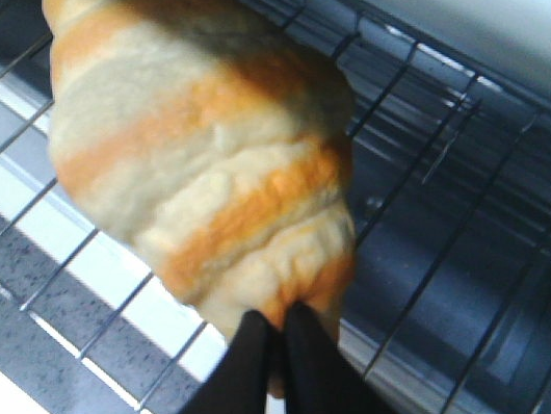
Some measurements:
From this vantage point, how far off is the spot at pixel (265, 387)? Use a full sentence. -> The picture puts the spot at pixel (265, 387) at a depth of 3.2 inches.
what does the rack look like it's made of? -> It looks like thin metal wire.
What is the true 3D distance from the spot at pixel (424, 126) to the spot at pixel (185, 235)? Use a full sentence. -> Measured point to point, the spot at pixel (424, 126) and the spot at pixel (185, 235) are 6.7 inches apart.
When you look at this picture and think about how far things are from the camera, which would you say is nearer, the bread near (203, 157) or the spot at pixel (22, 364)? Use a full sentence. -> Looking at the bread near (203, 157) and the spot at pixel (22, 364), what sits nearer the lens is the bread near (203, 157).
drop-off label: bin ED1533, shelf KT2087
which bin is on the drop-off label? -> The bin on the label is ED1533.
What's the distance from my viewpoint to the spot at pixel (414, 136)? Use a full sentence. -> The range from the camera to the spot at pixel (414, 136) is 9.7 inches.
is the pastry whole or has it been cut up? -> looks whole
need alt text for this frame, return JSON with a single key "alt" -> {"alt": "Close-up of a golden-brown croissant on a wire rack, with dark gripper tips at the bottom edge"}
